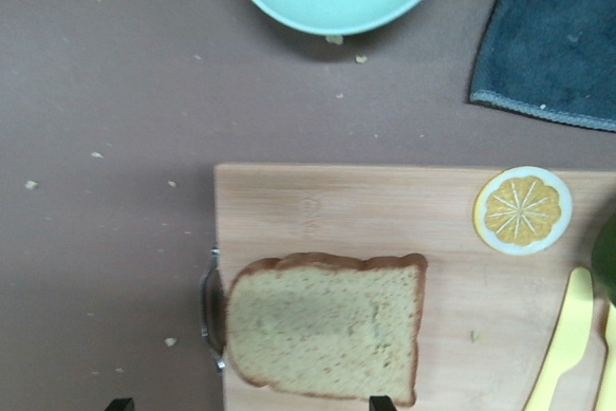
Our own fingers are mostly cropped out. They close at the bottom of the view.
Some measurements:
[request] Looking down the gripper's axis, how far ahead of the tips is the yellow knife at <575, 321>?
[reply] About 0.113 m
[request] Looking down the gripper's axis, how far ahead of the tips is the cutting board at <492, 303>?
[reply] About 0.122 m
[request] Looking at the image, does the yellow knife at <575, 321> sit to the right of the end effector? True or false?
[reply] True
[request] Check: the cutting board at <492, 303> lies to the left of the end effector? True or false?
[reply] False
